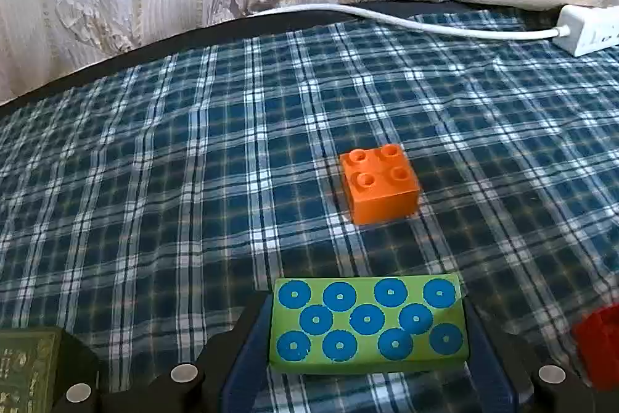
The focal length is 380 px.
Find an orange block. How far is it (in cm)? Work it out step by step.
Position in the image: (380, 183)
Endpoints: (373, 148), (387, 220)
Apparent size = sqrt((387 - 373)^2 + (220 - 148)^2) = 73 px
Real size: about 3.6 cm
Depth = focal length * real size / apparent size = 380 * 3.6 / 73 = 18.7 cm
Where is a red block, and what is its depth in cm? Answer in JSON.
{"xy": [616, 353], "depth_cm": 11.3}
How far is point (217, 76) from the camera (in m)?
0.269
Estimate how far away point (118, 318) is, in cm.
14.4
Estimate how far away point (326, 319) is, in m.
0.109
